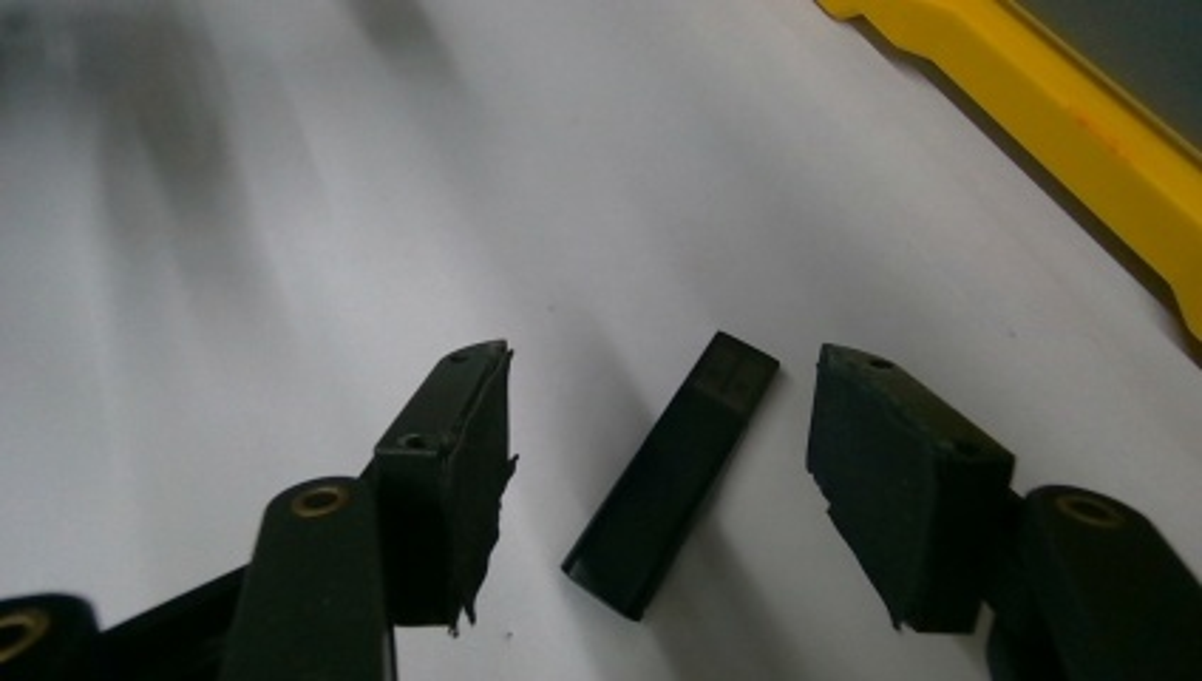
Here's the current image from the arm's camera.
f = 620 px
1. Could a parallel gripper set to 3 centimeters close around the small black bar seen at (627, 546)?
yes
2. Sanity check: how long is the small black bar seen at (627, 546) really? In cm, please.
about 6 centimeters
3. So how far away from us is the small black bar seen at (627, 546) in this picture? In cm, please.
about 12 centimeters
